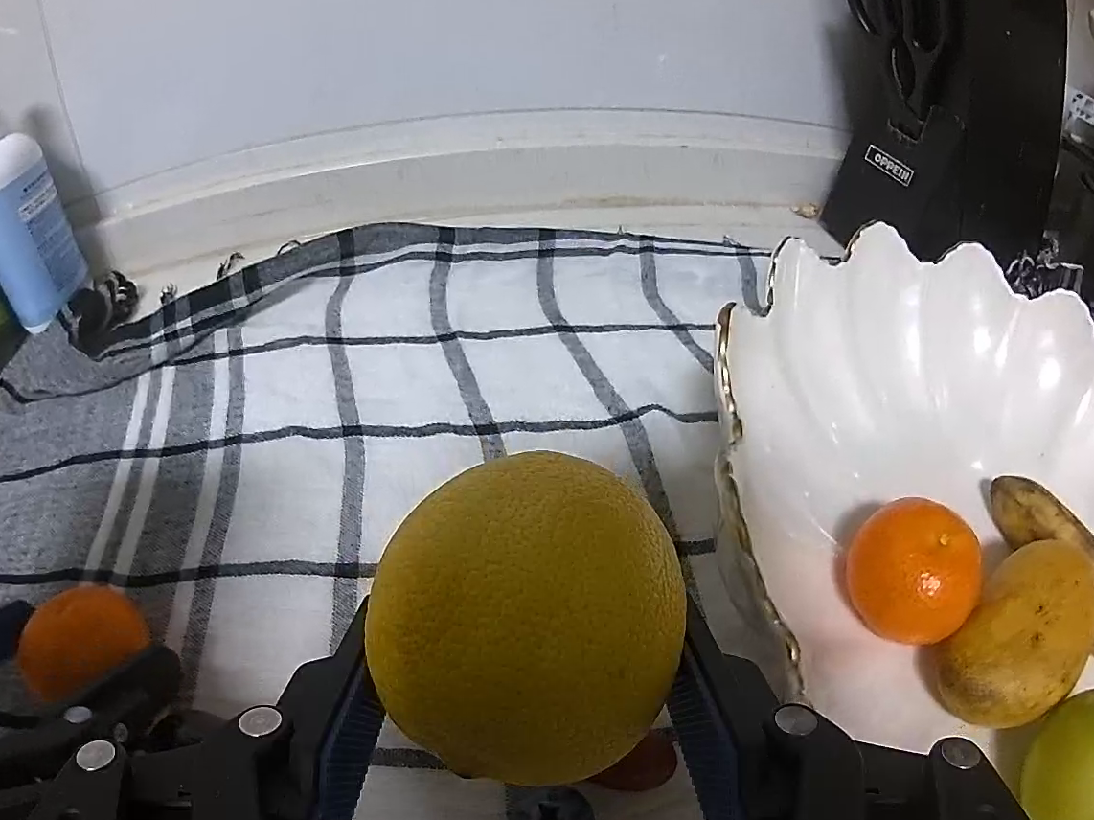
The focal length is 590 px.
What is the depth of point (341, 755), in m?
0.075
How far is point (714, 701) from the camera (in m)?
0.080
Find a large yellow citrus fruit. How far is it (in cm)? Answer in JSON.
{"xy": [525, 606], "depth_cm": 8.1}
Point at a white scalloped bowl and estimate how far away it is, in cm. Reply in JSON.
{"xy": [887, 377], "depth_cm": 22.0}
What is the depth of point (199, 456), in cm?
22.1
